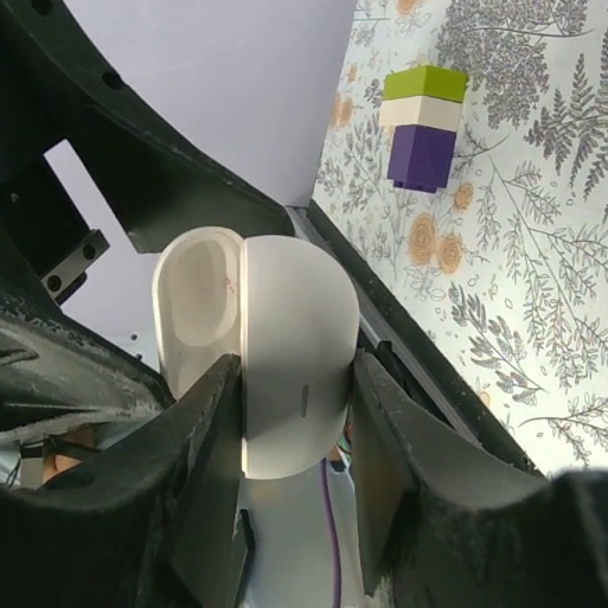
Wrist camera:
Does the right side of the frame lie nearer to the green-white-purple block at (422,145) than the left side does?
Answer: yes
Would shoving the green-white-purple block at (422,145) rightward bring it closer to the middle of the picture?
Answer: no
